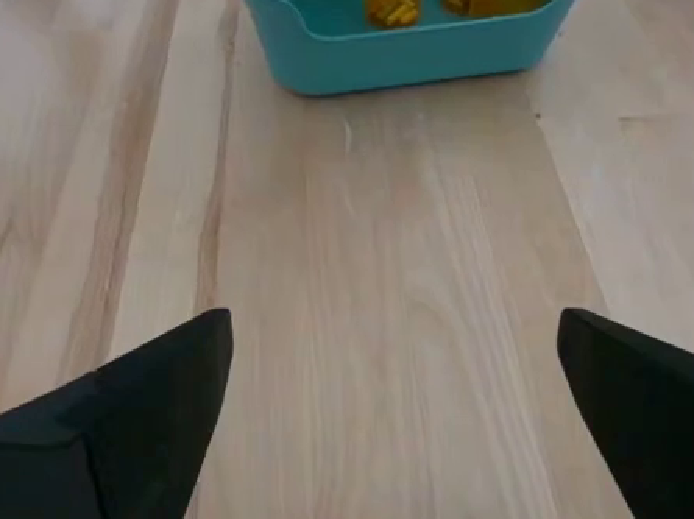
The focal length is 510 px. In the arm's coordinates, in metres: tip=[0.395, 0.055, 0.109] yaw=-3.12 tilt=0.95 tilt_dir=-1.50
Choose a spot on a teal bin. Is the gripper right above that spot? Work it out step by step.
Teal bin: at (334, 56)
Spot straight below the gripper: (391, 445)
Gap right in the picture: about -0.023 m
Gap up in the picture: about 0.196 m
Picture right, in the arm's axes = (cos(yaw), sin(yaw)) = (cos(-3.12), sin(-3.12)) = (-1.000, -0.022)
Picture up, in the arm's axes = (-sin(yaw), cos(yaw)) = (0.022, -1.000)
Move = gap right * picture right + gap up * picture up = -0.023 * (-1.000, -0.022) + 0.196 * (0.022, -1.000) = (0.027, -0.195) m
New position = tip + move = (0.395, 0.055) + (0.027, -0.195) = (0.422, -0.140) m
Length of the move = sqrt(0.027^2 + (-0.195)^2) = 0.197 m
Lined up (within 0.02 m)? 0.197 >= 0.02, so no
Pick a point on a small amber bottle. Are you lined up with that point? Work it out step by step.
Small amber bottle: at (385, 3)
Spot straight below the gripper: (391, 445)
Gap right in the picture: about 0.008 m
Gap up in the picture: about 0.276 m
Picture right, in the arm's axes = (cos(yaw), sin(yaw)) = (cos(-3.12), sin(-3.12)) = (-1.000, -0.022)
Picture up, in the arm's axes = (-sin(yaw), cos(yaw)) = (0.022, -1.000)
Move = gap right * picture right + gap up * picture up = 0.008 * (-1.000, -0.022) + 0.276 * (0.022, -1.000) = (-0.002, -0.276) m
New position = tip + move = (0.395, 0.055) + (-0.002, -0.276) = (0.393, -0.221) m
Length of the move = sqrt((-0.002)^2 + (-0.276)^2) = 0.276 m
Lined up (within 0.02 m)? 0.276 >= 0.02, so no
